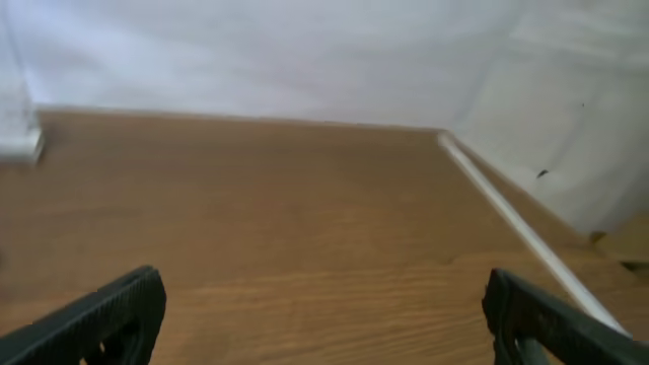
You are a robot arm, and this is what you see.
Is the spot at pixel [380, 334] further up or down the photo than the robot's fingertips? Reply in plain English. The spot at pixel [380, 334] is further down in the photo.
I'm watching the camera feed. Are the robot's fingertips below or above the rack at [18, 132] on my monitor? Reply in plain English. The robot's fingertips appear below the rack at [18, 132] in the 2D image.
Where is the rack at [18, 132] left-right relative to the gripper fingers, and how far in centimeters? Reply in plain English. 35.3 centimetres to the left, more or less.
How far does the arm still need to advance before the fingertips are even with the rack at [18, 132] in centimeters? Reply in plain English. 24.5 centimetres or so.
